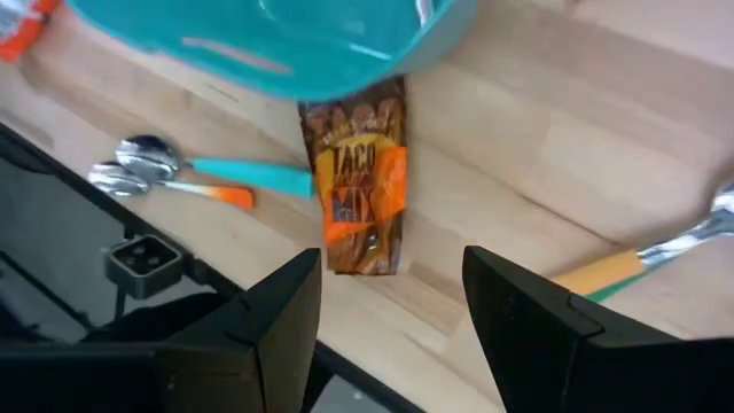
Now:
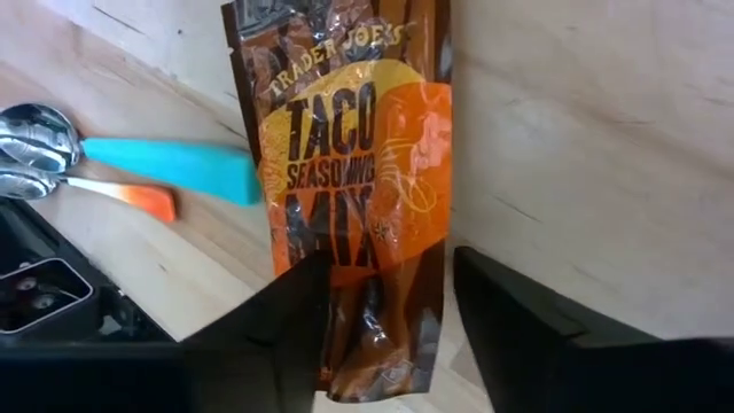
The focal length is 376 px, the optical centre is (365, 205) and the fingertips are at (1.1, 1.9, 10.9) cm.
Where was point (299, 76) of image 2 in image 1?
[338, 135]
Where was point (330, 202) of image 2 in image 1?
[353, 194]
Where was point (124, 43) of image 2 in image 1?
[226, 106]
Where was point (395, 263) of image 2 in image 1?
[382, 219]
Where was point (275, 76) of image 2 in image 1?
[325, 134]
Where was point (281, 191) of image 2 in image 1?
[329, 189]
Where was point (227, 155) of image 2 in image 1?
[296, 171]
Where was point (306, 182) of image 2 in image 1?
[342, 185]
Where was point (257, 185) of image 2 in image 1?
[314, 186]
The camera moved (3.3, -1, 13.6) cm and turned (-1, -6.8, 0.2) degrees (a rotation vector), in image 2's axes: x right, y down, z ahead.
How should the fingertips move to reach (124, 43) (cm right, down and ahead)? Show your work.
Same point in image 1: (226, 106)
Lens distortion: small
Corrected for the turn = (226, 106) rotated by (1, 6.8, -0.2) degrees = (274, 103)
Shift in x = 274 − 124 = 150 px
Pixels from centre = 274 − 365 = -91 px
Depth = (focal length × move right − pixels from centre × move ahead) ÷ shift = (376 × 3.3 − (-91) × 13.6) ÷ 150 = (1240.8 − (-1237.6)) ÷ 150 = 2478.4 ÷ 150 = 16.5 cm
Right of the camera ≈ -10.8 cm
Down from the camera ≈ -7.2 cm
Offset = (right, down, depth) − fingertips = (-10.8, -7.2, 16.5) − (1.1, 1.9, 10.9) = (-11.9, -9.1, 5.6) cm
Between the fingers? no
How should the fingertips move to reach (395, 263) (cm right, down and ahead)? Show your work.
Same point in image 1: (382, 219)
Lens distortion: small
Corrected for the turn = (382, 219) rotated by (1, 6.8, -0.2) degrees = (427, 212)
Shift in y = 212 − 263 = -51 px
Pixels from centre = 212 − 205 = 7 px
Depth = (focal length × move down − pixels from centre × move ahead) ÷ shift = (376 × (-1) − 7 × 13.6) ÷ (-51) = (-376 − 95.2) ÷ (-51) = -471.2 ÷ (-51) = 9.2 cm
Right of the camera = (x − centre x) × depth ÷ focal length = (395 − 365) × 9.2 ÷ 376 = 0.7 cm
Down from the camera = (y − centre y) × depth ÷ focal length = (263 − 205) × 9.2 ÷ 376 = 1.4 cm
Offset = (right, down, depth) − fingertips = (0.7, 1.4, 9.2) − (1.1, 1.9, 10.9) = (-0.4, -0.5, -1.7) cm
Between the fingers? yes
